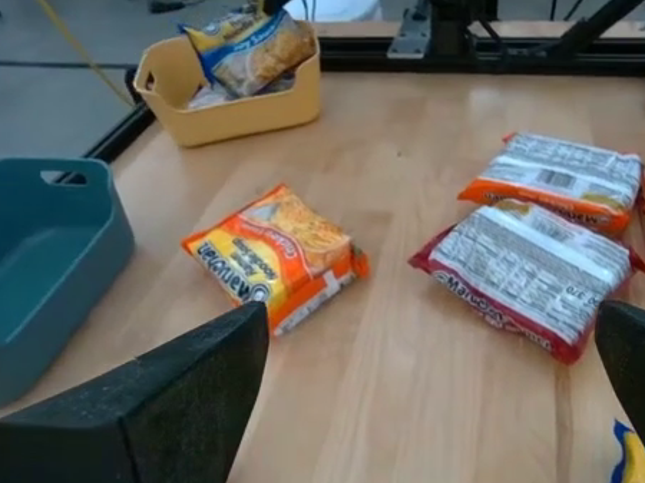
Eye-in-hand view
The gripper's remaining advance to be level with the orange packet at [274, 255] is 23.7 centimeters.
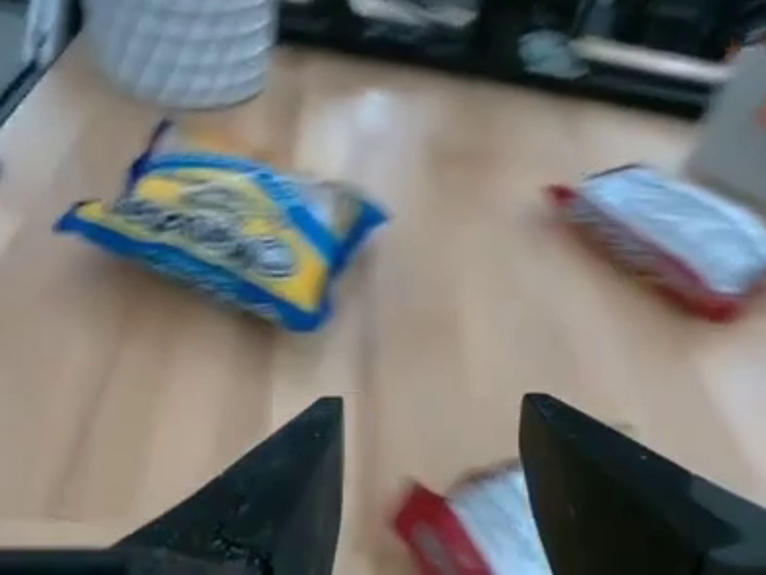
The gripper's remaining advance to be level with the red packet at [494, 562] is 6.8 centimeters.
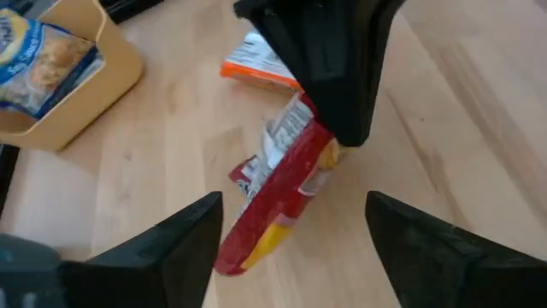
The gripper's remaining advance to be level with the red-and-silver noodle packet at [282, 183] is 2.5 centimeters.
